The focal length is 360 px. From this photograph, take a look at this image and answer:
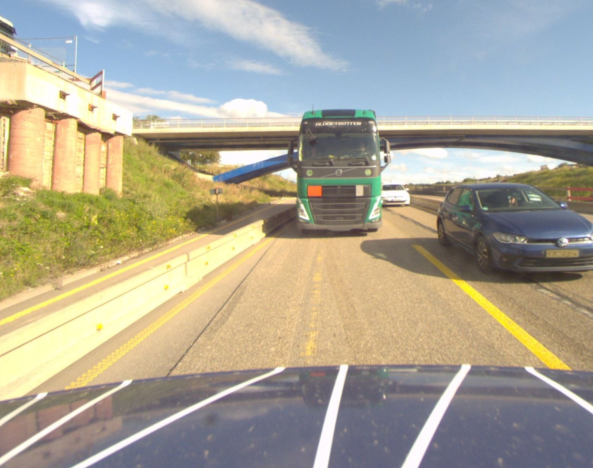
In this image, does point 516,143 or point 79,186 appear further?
point 516,143

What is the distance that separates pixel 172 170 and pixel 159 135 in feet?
56.6

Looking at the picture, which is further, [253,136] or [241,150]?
[241,150]

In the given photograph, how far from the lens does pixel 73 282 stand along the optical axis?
23.0 ft

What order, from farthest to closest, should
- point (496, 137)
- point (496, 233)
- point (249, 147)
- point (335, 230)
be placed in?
point (249, 147) → point (496, 137) → point (335, 230) → point (496, 233)

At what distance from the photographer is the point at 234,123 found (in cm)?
4002

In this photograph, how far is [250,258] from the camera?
8.64m

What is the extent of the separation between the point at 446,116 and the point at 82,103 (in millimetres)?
33813

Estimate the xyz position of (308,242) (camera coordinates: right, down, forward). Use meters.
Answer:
(0.42, 0.22, 10.27)

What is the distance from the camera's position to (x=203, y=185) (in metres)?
28.5

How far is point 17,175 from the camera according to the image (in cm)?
1307

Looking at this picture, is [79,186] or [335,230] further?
[79,186]

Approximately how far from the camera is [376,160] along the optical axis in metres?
10.0

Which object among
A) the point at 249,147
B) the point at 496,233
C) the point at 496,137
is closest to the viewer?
the point at 496,233

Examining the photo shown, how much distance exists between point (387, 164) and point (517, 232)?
16.7 feet

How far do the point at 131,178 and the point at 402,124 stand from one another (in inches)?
1105

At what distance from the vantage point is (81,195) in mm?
15054

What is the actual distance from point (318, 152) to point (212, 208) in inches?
277

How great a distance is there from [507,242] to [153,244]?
7.77 metres

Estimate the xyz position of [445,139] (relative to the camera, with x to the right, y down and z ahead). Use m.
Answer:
(17.68, -10.96, 39.46)

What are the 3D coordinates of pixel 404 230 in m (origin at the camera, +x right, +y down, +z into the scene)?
(3.66, -0.10, 11.66)

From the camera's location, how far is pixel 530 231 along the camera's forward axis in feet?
18.1

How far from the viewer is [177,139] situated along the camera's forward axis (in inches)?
1676
